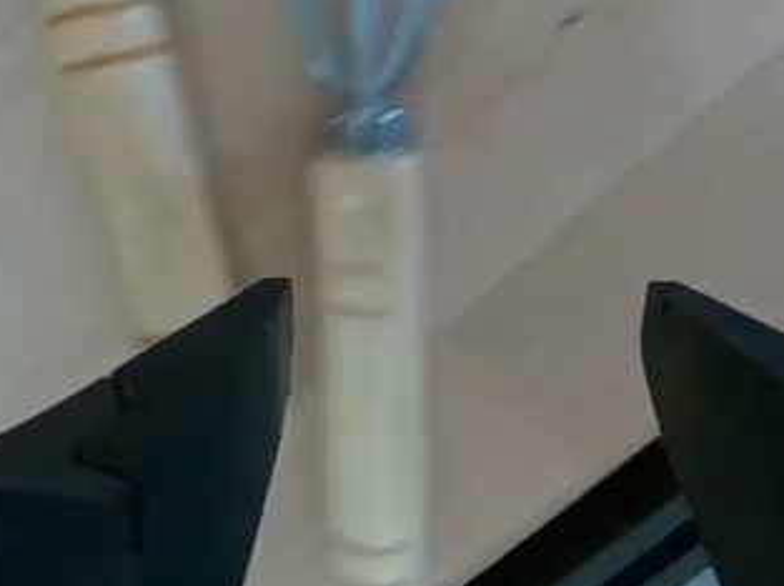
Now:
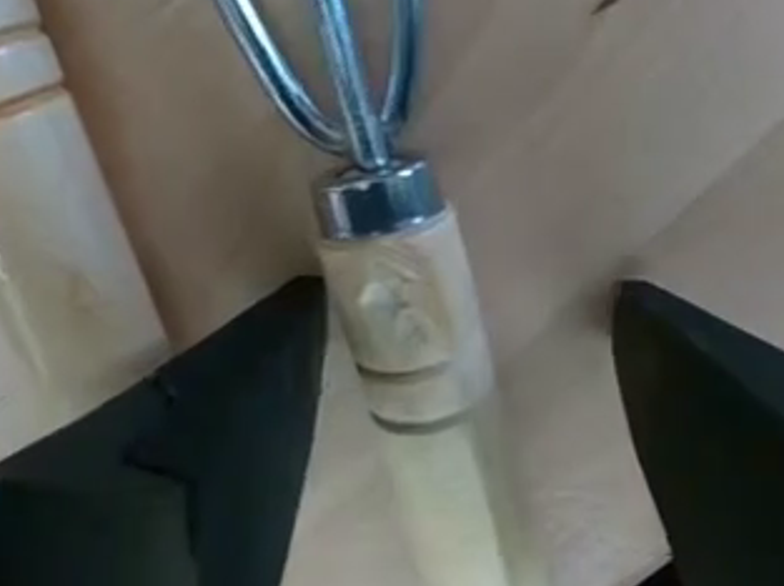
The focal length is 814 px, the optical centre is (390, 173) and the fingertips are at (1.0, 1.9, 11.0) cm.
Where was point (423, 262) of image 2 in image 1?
[390, 183]
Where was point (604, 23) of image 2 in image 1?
[568, 35]
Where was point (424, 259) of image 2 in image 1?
[392, 181]
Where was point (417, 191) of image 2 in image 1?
[398, 131]
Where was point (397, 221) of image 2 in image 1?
[377, 150]
